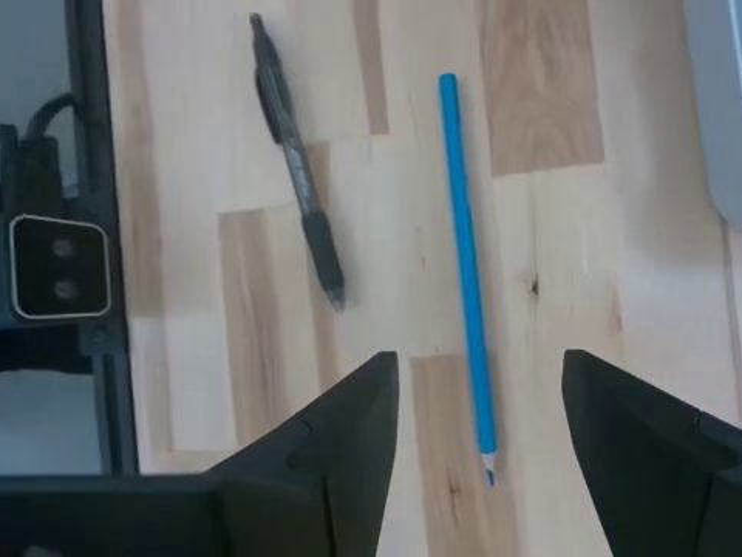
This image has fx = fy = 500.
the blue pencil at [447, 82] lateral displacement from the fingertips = 0.4cm left.
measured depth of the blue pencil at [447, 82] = 21.5cm.
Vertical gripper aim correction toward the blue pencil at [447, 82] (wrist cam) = Up.
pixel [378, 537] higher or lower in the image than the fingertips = Lower.
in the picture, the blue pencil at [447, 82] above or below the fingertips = Above.
